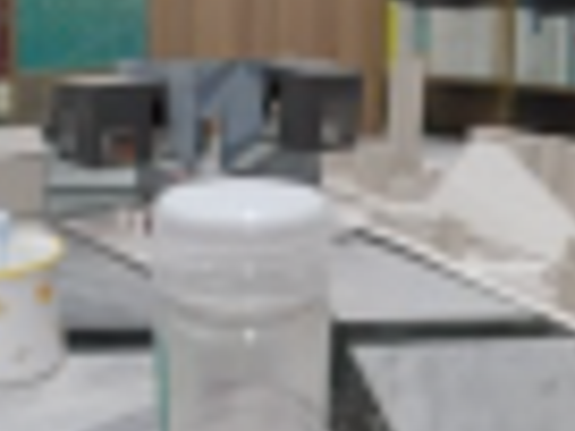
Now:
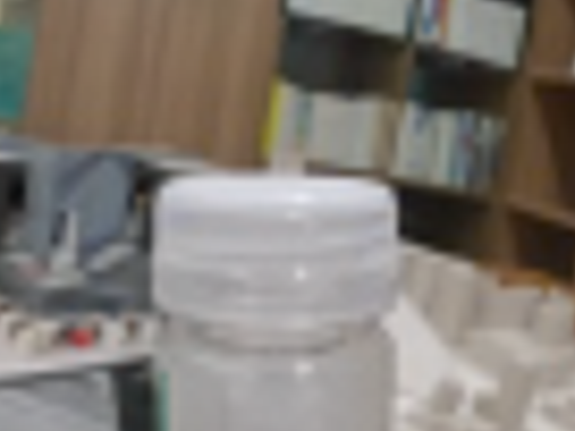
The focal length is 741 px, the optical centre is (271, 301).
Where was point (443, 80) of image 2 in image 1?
out of view
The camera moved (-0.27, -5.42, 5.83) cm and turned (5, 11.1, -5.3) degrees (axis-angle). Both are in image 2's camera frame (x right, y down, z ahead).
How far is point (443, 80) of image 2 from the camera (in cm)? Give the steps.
Same point in image 1: out of view, so can't triangulate
Depth by eye ≈ 292.4 cm
